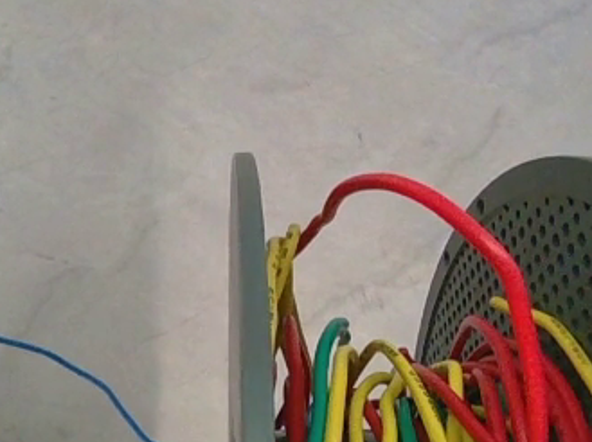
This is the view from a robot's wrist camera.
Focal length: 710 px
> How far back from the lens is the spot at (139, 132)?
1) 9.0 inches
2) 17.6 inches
2
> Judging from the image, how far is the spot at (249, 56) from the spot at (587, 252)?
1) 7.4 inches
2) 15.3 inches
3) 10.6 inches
2
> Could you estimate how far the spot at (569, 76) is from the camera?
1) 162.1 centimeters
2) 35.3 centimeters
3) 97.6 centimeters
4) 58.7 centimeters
4
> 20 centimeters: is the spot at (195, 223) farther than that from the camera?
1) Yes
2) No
1
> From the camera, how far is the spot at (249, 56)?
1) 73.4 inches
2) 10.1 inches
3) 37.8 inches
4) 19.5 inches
4
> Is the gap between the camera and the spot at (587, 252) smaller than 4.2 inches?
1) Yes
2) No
2
